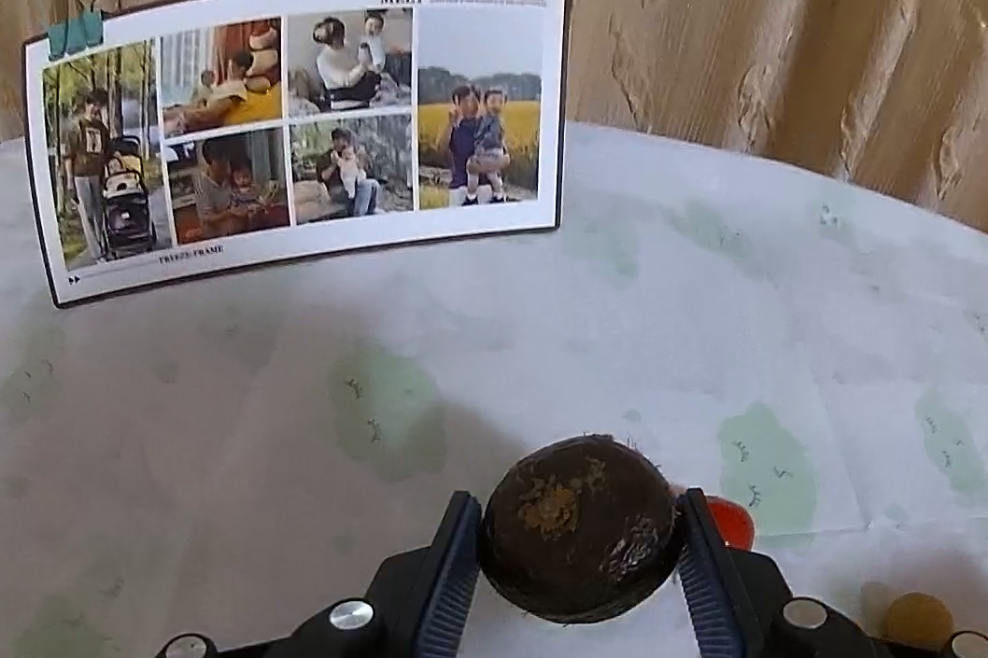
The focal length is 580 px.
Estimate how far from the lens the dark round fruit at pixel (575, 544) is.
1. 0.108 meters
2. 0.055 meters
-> 1
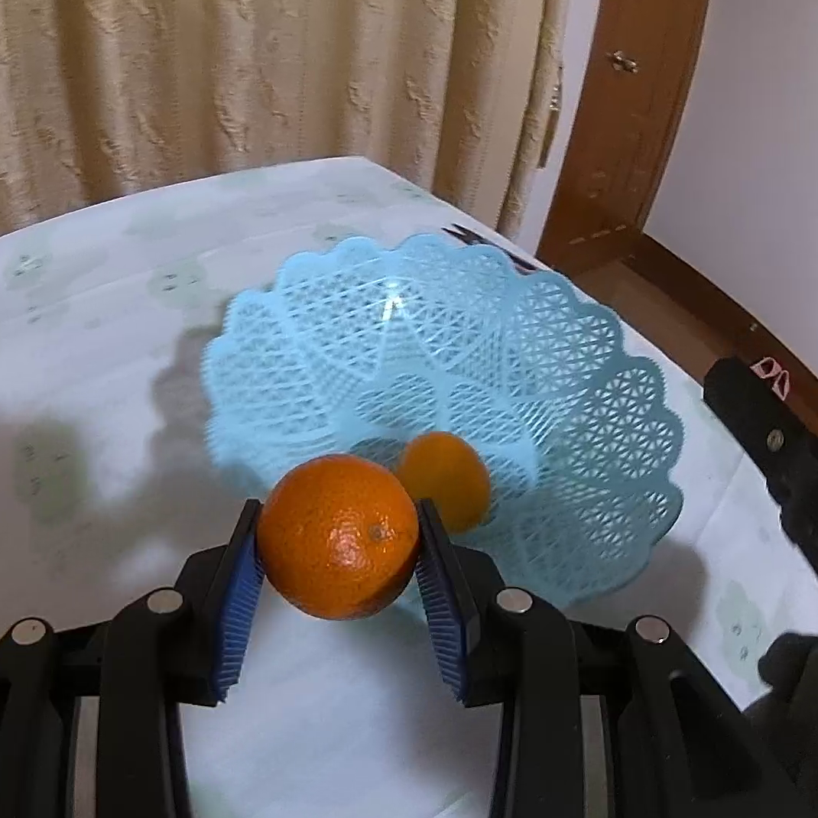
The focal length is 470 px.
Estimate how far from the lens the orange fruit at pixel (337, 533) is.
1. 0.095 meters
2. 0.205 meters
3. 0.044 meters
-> 1
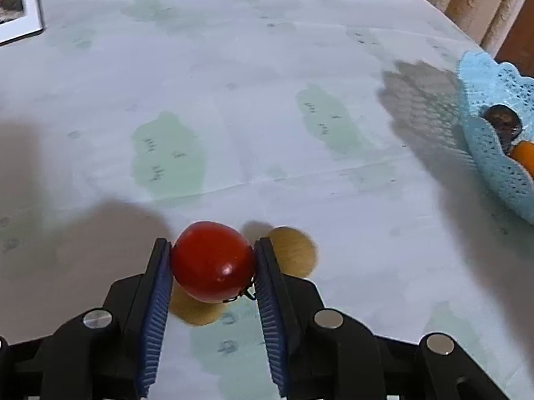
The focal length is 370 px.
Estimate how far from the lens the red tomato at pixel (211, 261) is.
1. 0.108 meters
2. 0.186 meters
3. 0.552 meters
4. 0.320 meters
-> 1
